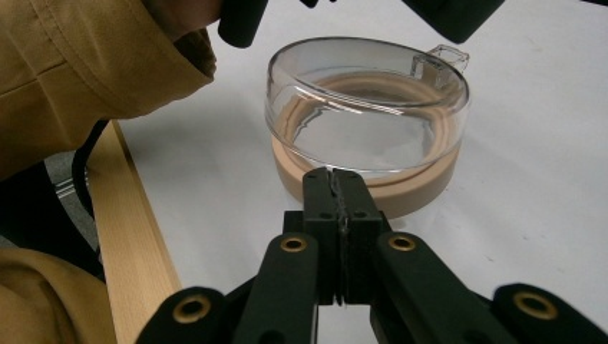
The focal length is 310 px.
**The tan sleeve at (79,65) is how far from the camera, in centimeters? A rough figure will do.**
18 centimeters

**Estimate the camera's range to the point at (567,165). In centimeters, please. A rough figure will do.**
21 centimeters

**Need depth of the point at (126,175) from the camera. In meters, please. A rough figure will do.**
0.26 meters

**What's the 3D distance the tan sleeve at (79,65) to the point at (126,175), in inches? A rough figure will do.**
4 inches

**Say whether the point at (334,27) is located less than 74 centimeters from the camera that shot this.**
yes

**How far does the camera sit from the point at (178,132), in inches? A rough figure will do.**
11 inches

